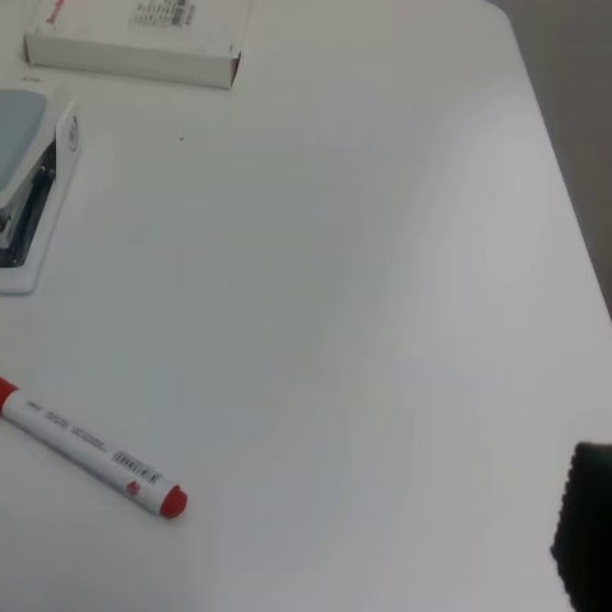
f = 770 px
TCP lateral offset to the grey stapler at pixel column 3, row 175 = Left 11.0 cm.
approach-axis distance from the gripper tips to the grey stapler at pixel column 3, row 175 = 30.0 cm.
